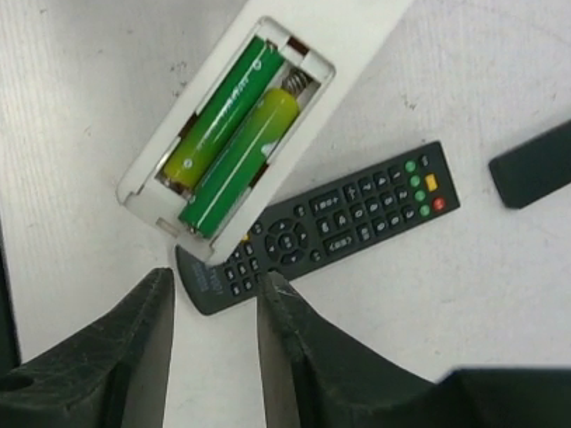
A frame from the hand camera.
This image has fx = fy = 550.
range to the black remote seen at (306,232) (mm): 332
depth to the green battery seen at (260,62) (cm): 13.9
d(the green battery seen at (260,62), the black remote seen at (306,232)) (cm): 20.3
